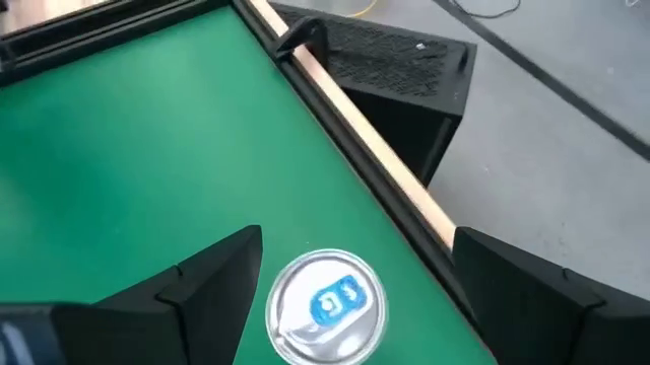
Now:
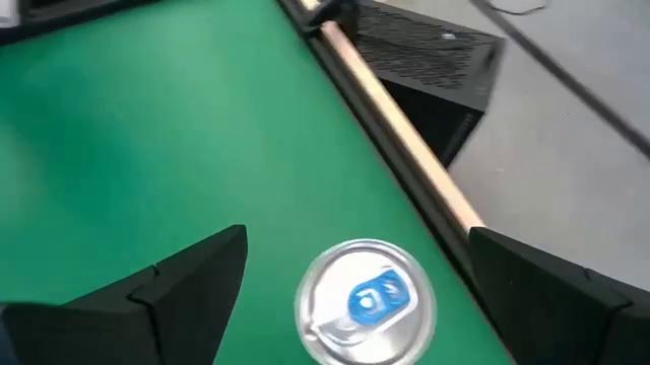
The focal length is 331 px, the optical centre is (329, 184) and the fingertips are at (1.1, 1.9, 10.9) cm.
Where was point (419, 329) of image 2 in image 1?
[374, 328]
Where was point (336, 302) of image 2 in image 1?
[300, 307]
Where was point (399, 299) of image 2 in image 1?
[356, 302]
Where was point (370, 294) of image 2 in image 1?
[330, 298]
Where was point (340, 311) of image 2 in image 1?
[304, 315]
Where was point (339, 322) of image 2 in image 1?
[303, 325]
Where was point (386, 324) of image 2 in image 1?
[344, 325]
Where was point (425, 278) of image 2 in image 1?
[379, 282]
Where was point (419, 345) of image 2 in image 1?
[374, 341]
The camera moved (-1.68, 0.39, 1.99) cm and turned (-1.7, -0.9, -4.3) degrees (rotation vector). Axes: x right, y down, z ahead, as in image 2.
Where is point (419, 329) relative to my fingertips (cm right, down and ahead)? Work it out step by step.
Same point in image 1: (374, 328)
Lens distortion: small
Without the rotation = (374, 328) rotated by (1.7, 0.9, 4.3) degrees = (368, 320)
Shift in x = 368 - 419 = -51 px
Pixels from centre = 368 - 329 = 39 px
Depth = (focal length × move right - pixels from centre × move ahead) / shift = (331 × (-1.68) - 39 × 1.99) / (-51) = (-556.08 - 77.61) / (-51) = -633.69 / (-51) = 12.4 cm
Right of the camera = (x - centre x) × depth / focal length = (419 - 329) × 12.4 / 331 = 3.4 cm
Down from the camera = (y - centre y) × depth / focal length = (329 - 184) × 12.4 / 331 = 5.4 cm
From the fingertips = (right, down, depth) - fingertips = (3.4, 5.4, 12.4) - (1.1, 1.9, 10.9) = (2.3, 3.5, 1.5) cm
Between the fingers? no
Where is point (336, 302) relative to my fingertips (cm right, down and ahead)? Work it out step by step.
Same point in image 1: (300, 307)
Lens distortion: small
Without the rotation = (300, 307) rotated by (1.7, 0.9, 4.3) degrees = (297, 293)
Shift in x = 297 - 336 = -39 px
Pixels from centre = 297 - 329 = -32 px
Depth = (focal length × move right - pixels from centre × move ahead) / shift = (331 × (-1.68) - (-32) × 1.99) / (-39) = (-556.08 - (-63.68)) / (-39) = -492.4 / (-39) = 12.6 cm
Right of the camera = (x - centre x) × depth / focal length = (336 - 329) × 12.6 / 331 = 0.3 cm
Down from the camera = (y - centre y) × depth / focal length = (302 - 184) × 12.6 / 331 = 4.5 cm
From the fingertips = (right, down, depth) - fingertips = (0.3, 4.5, 12.6) - (1.1, 1.9, 10.9) = (-0.8, 2.6, 1.7) cm
Between the fingers? no
